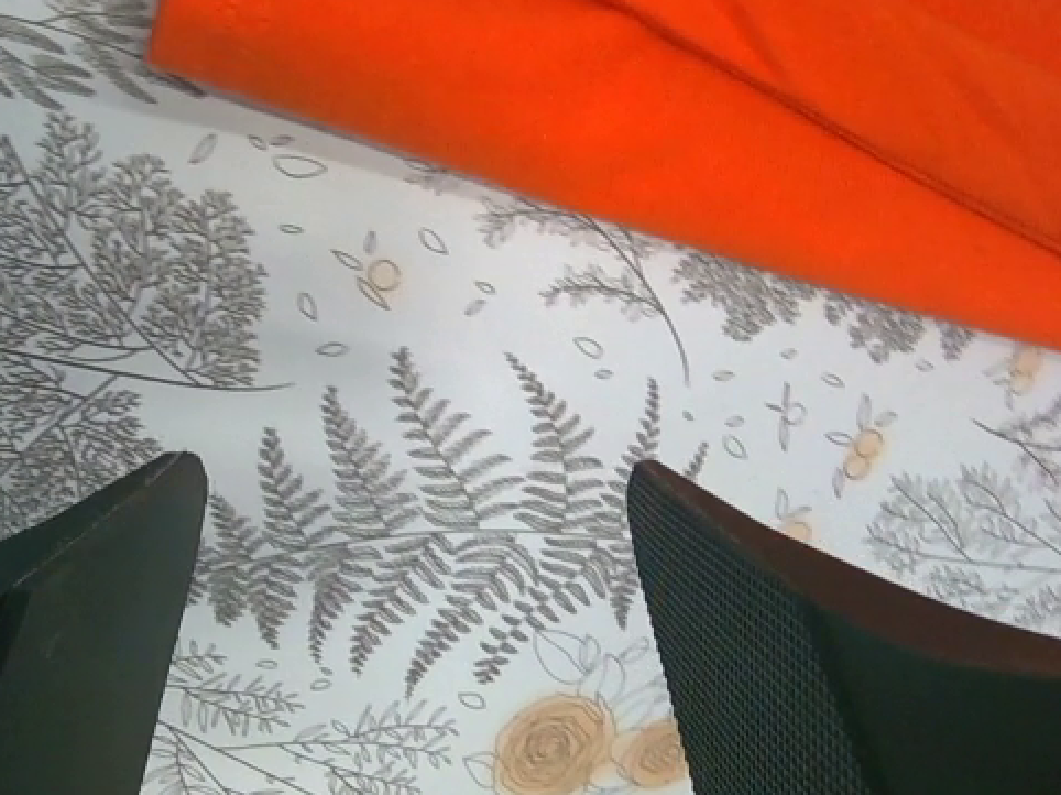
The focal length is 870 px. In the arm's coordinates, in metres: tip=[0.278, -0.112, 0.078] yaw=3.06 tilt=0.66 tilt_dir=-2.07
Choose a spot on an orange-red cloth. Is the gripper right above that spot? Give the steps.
Orange-red cloth: pixel (826, 60)
Going straight down, the gripper lands at: (332, 373)
Gap right in the image ≈ 0.114 m
Gap up in the image ≈ 0.074 m
Image right, in the arm's axes = (cos(yaw), sin(yaw)) = (cos(3.06), sin(3.06)) = (-0.997, 0.082)
Image up, in the arm's axes = (-sin(yaw), cos(yaw)) = (-0.082, -0.997)
Move = gap right × image right + gap up × image up = 0.114 × (-0.997, 0.082) + 0.074 × (-0.082, -0.997) = (-0.120, -0.064) m
New position = tip + move = (0.278, -0.112) + (-0.120, -0.064) = (0.158, -0.176) m
Distance to move = √((-0.120)² + (-0.064)²) = 0.136 m
Lined up (within 0.02 m)? 0.136 ≥ 0.02, so no
